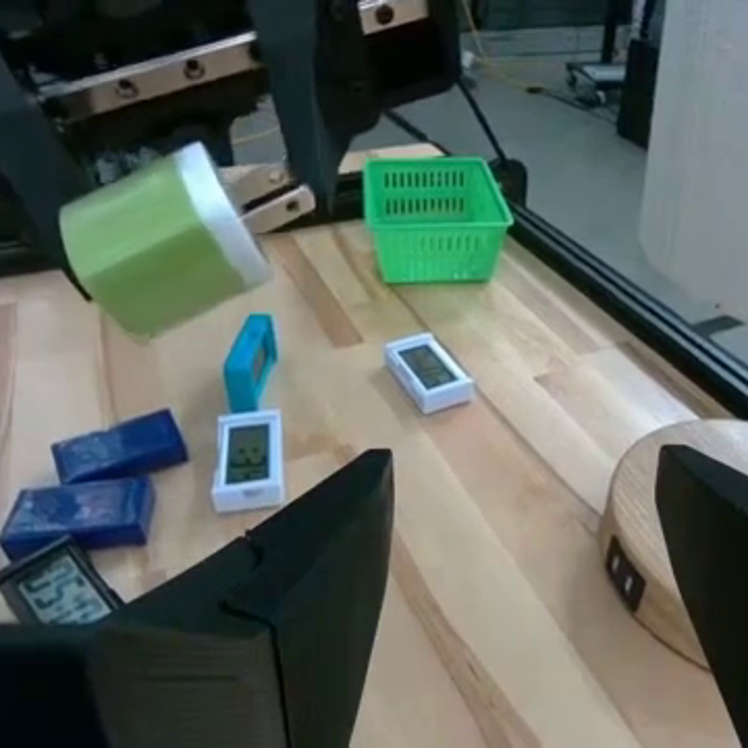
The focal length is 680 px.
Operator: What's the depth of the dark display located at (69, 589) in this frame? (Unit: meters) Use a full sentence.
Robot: The distance from the camera to the dark display located at (69, 589) is 0.295 meters.
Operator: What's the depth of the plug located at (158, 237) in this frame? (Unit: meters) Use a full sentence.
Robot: The distance from the camera to the plug located at (158, 237) is 0.138 meters.
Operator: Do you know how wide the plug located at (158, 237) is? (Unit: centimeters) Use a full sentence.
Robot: To grasp the plug located at (158, 237), the gripper must open about 3.5 centimeters.
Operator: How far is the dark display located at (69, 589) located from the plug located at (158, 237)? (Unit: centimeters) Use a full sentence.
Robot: The distance separating the dark display located at (69, 589) and the plug located at (158, 237) is roughly 23.0 centimeters.
